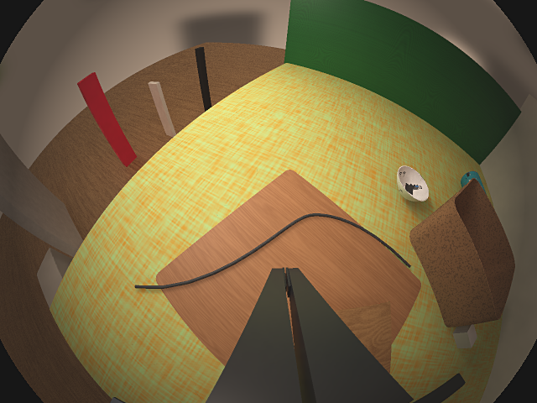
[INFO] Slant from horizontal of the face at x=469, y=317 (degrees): 90
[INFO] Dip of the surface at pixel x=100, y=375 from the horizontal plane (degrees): 0
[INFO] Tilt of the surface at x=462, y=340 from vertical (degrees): 0
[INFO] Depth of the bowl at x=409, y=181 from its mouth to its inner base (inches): 1
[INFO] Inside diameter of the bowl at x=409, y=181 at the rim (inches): 3
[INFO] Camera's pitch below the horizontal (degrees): 59
